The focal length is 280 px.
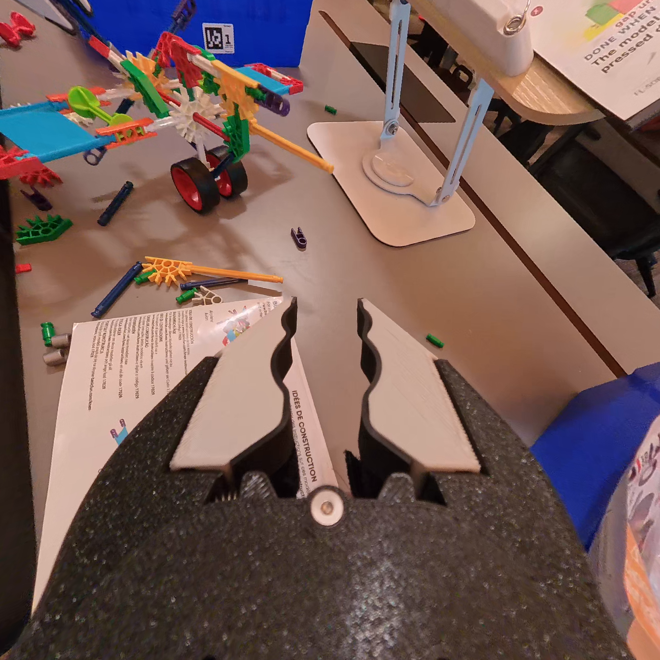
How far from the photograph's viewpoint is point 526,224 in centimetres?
40.2

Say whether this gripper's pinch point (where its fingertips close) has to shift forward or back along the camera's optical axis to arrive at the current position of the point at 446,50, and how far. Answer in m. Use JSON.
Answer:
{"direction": "forward", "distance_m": 1.825}

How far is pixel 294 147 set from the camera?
0.204 metres

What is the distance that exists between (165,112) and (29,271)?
157 mm

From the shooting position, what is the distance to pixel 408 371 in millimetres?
89

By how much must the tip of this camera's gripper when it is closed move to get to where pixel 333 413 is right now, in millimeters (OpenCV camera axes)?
(2, 80, 66)

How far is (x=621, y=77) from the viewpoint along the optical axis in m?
0.156

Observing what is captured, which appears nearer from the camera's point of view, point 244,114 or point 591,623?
point 591,623

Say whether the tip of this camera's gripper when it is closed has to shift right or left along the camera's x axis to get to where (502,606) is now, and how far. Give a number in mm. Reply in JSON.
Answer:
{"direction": "right", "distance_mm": 25}

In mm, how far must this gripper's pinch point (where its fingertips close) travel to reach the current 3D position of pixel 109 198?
252

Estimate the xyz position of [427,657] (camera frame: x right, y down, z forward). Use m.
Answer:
(0.013, 0.043, 0.036)

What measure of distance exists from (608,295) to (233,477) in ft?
1.677

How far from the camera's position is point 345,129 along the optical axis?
0.395 metres

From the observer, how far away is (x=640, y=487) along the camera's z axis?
0.111 meters

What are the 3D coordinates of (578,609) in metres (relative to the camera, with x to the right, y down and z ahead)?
(0.039, 0.043, 0.043)

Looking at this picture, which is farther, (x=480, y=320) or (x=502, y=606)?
(x=480, y=320)

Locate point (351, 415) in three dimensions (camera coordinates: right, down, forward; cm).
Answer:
(1.7, 6.8, 22.1)

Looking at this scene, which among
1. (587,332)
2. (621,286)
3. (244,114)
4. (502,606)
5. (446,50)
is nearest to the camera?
(502,606)

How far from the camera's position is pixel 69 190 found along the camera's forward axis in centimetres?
24.9

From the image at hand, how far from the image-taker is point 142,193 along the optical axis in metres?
0.267

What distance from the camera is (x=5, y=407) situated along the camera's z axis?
0.162 m

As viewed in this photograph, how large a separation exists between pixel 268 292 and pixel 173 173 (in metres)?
0.138

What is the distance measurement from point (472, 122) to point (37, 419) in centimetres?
40.6

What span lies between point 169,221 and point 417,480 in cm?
29.4

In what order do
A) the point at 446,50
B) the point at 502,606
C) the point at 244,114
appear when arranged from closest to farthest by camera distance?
1. the point at 502,606
2. the point at 244,114
3. the point at 446,50

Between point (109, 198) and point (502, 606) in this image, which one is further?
point (109, 198)

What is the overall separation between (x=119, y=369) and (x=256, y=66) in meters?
0.248
